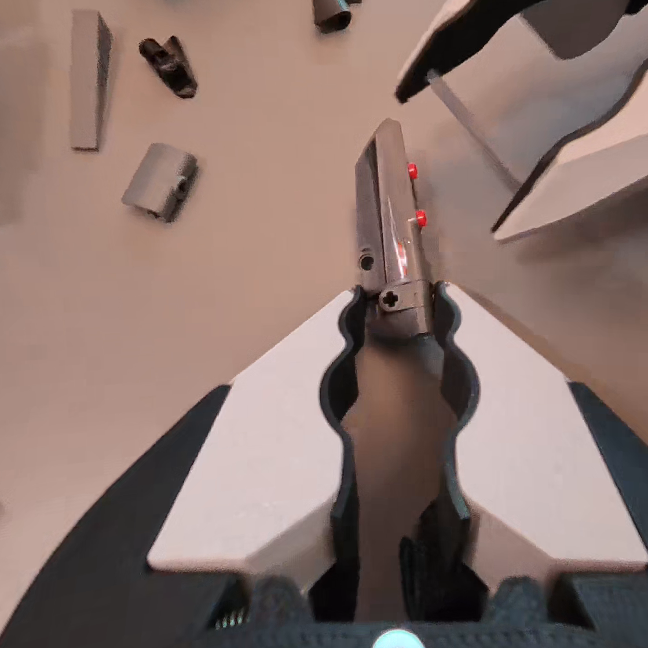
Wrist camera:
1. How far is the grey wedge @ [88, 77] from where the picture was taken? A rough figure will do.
Roughly 0.18 m
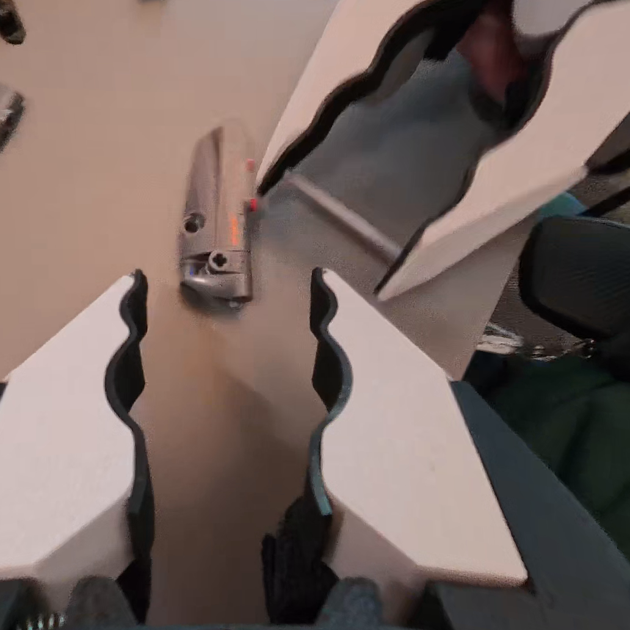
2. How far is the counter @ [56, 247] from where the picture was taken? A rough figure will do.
Roughly 0.15 m
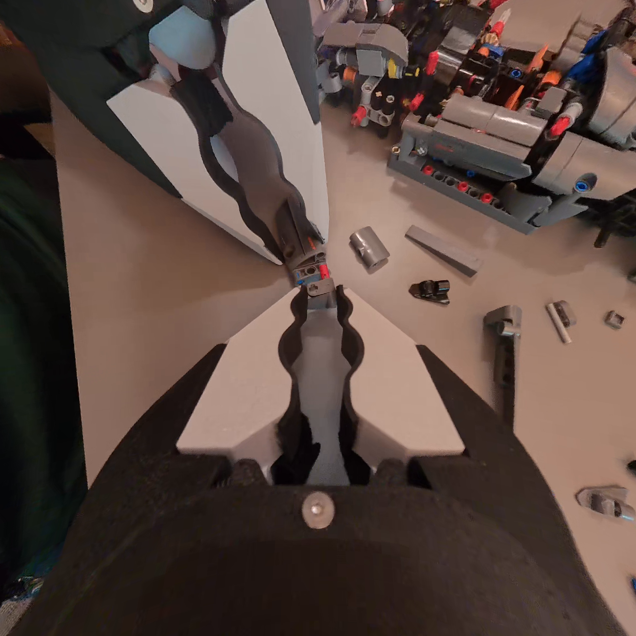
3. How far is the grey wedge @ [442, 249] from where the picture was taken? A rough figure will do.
Roughly 0.17 m
